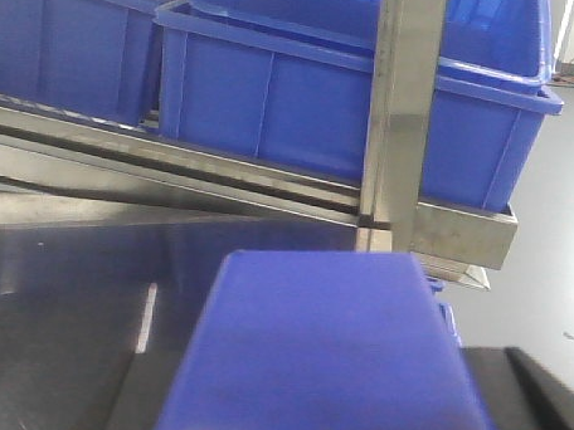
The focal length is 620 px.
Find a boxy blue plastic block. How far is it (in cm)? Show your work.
Pixel: (324, 419)
Edge pixels: (168, 398), (480, 398)
Size in pixels = 480 - 168 = 312 px
Physical size ≈ 3.8 cm
Depth = focal length * physical size / size in pixels = 620 * 3.8 / 312 = 7.6 cm
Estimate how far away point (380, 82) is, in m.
0.65
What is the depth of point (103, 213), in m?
0.70
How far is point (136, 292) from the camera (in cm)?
55.3
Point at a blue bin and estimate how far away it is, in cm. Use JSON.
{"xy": [40, 22], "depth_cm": 75.9}
